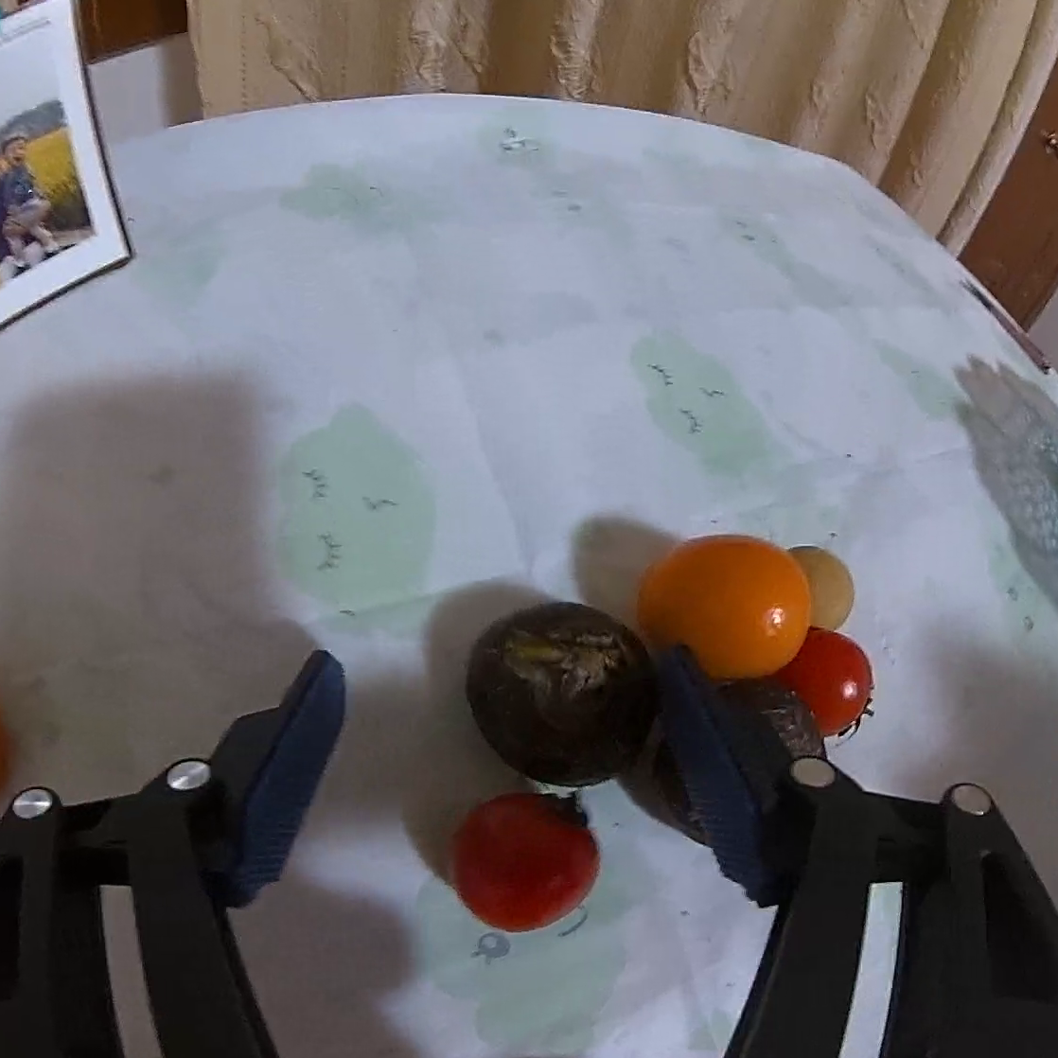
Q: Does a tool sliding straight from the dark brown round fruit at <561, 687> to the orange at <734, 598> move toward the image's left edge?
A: no
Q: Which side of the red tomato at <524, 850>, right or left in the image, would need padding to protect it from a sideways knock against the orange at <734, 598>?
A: right
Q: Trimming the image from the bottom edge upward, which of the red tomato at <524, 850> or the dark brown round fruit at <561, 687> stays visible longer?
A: the dark brown round fruit
